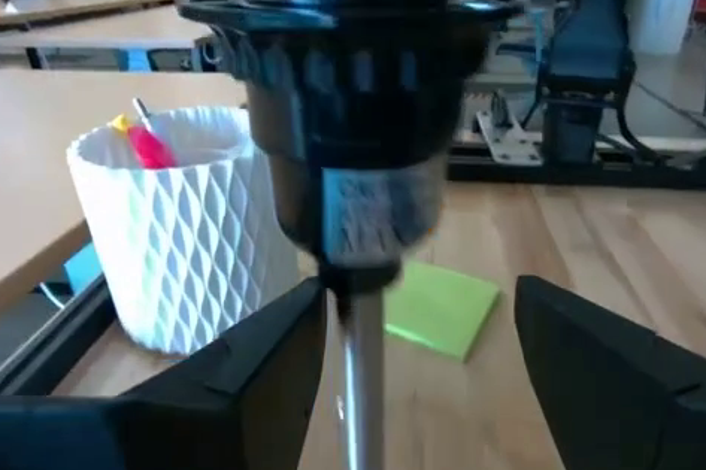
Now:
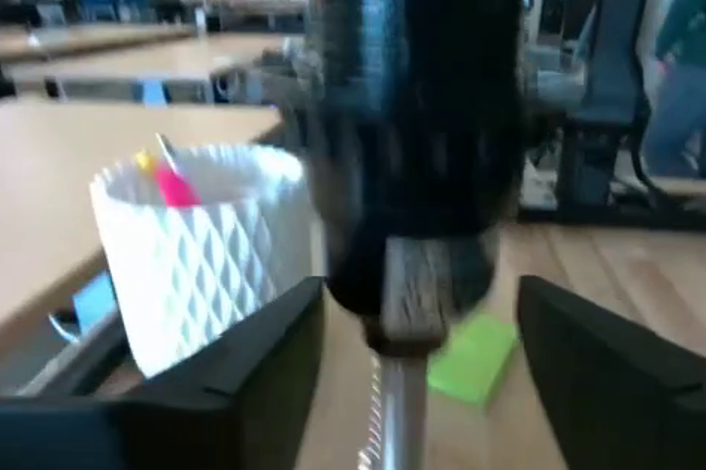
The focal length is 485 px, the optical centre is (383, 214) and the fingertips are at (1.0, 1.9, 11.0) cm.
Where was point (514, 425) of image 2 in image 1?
[494, 374]
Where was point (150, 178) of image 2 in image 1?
[126, 141]
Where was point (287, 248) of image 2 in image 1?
[262, 203]
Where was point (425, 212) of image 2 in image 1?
[362, 142]
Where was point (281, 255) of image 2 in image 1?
[258, 212]
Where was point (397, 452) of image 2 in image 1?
[358, 400]
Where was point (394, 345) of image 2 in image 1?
[344, 279]
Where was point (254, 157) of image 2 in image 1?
[233, 118]
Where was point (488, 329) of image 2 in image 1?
[471, 286]
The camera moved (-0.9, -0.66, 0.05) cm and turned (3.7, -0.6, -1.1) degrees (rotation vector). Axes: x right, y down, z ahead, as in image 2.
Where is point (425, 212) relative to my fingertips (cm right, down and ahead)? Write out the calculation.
Match in image 1: (362, 142)
Lens distortion: small
With the camera's turn undone = (362, 142) rotated by (-3.7, 0.6, 1.1) degrees = (368, 173)
Parallax in x = 368 - 425 = -57 px
Pixels from centre = 368 - 383 = -15 px
Depth = (focal length * move right - pixels from centre * move ahead) / parallax = (485 * (-0.9) - (-15) * 0.05) / (-57) = (-436.5 - (-0.75)) / (-57) = -435.75 / (-57) = 7.6 cm
Right of the camera = (x - centre x) * depth / focal length = (425 - 383) * 7.6 / 485 = 0.7 cm
Down from the camera = (y - centre y) * depth / focal length = (212 - 214) * 7.6 / 485 = 0.0 cm
Offset = (right, down, depth) - fingertips = (0.7, 0.0, 7.6) - (1.0, 1.9, 11.0) = (-0.3, -1.9, -3.4) cm
Between the fingers? no
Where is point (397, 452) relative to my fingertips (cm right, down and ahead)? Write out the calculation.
Match in image 1: (358, 400)
Lens distortion: small
With the camera's turn undone = (358, 400) rotated by (-3.7, 0.6, 1.1) degrees = (359, 436)
Parallax in x = 359 - 397 = -38 px
Pixels from centre = 359 - 383 = -24 px
Depth = (focal length * move right - pixels from centre * move ahead) / parallax = (485 * (-0.9) - (-24) * 0.05) / (-38) = (-436.5 - (-1.2)) / (-38) = -435.3 / (-38) = 11.5 cm
Right of the camera = (x - centre x) * depth / focal length = (397 - 383) * 11.5 / 485 = 0.3 cm
Down from the camera = (y - centre y) * depth / focal length = (452 - 214) * 11.5 / 485 = 5.6 cm
Offset = (right, down, depth) - fingertips = (0.3, 5.6, 11.5) - (1.0, 1.9, 11.0) = (-0.7, 3.7, 0.5) cm
Between the fingers? no
